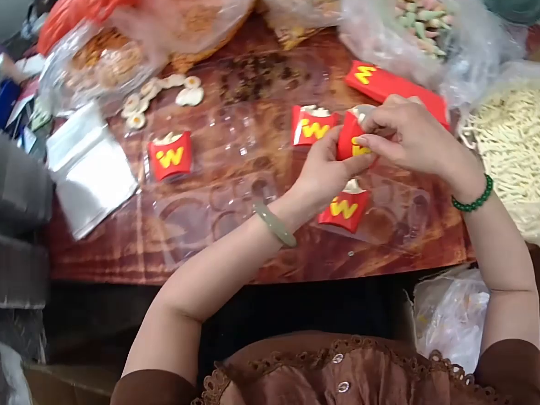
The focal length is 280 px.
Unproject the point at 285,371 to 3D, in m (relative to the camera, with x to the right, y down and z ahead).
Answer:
(0.011, 0.154, 0.224)

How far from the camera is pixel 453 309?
2.024 feet

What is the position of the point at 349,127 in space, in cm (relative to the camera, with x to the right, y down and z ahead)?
(9.8, -9.4, 33.2)

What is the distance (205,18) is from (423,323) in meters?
0.91

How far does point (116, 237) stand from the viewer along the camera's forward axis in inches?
17.61

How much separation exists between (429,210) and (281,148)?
27.9cm

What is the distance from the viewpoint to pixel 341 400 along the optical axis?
0.19 metres

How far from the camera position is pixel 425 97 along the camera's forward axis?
0.46m

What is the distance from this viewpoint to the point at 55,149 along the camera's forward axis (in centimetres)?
48.6

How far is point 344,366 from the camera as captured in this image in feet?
0.73

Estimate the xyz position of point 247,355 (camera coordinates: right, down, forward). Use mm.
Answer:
(-25, 149, 245)

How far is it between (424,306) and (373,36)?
0.71 meters

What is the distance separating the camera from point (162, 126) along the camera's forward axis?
491 millimetres

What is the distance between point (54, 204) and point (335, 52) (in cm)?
66.0

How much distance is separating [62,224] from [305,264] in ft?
1.53

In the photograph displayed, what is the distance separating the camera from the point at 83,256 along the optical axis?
1.435 ft

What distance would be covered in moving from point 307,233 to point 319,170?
0.15 m

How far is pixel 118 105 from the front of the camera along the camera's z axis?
0.47 metres
